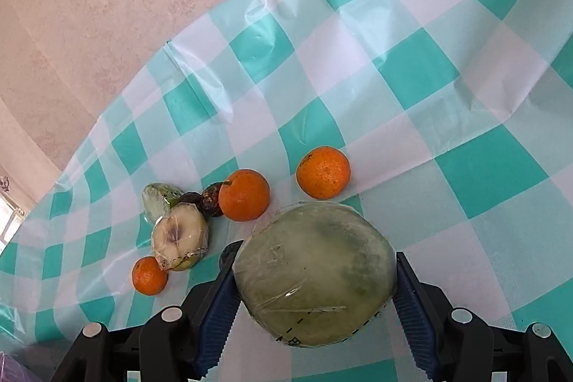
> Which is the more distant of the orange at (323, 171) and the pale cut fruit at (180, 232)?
the pale cut fruit
